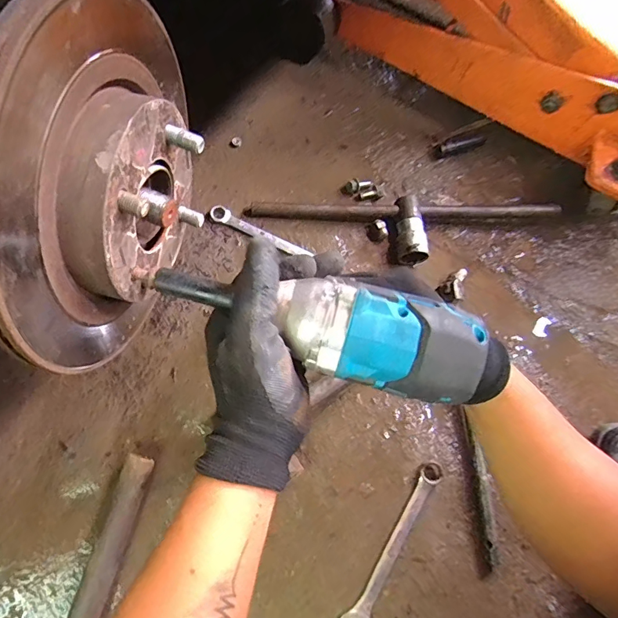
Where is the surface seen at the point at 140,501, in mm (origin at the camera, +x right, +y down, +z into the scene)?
(-198, 224, 490)

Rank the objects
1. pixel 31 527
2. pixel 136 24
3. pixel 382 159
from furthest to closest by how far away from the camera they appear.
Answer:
1. pixel 382 159
2. pixel 31 527
3. pixel 136 24

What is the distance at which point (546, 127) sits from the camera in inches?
27.42

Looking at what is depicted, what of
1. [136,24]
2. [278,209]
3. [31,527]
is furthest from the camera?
[278,209]

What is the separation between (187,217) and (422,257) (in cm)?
38.3

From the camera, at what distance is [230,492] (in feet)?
0.77

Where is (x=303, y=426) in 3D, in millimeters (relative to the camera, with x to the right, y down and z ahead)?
(-4, 74, 276)

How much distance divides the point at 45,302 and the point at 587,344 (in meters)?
0.69

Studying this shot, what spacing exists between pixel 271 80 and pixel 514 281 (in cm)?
50.3

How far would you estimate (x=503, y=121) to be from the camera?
0.72 metres

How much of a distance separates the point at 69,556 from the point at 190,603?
0.38 m

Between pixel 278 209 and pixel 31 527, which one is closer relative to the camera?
pixel 31 527

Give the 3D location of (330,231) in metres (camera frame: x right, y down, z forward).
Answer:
(0.029, -0.115, 0.657)

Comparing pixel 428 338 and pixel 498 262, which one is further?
pixel 498 262

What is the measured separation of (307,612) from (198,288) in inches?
17.21

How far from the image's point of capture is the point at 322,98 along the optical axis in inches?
28.20

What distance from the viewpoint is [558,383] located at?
63.3 cm

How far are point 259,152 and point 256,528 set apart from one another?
0.58m

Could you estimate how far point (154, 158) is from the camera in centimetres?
27.9

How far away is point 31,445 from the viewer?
0.51 m

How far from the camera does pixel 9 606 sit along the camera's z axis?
1.504 ft

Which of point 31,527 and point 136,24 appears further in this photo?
point 31,527

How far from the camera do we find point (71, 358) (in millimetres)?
276
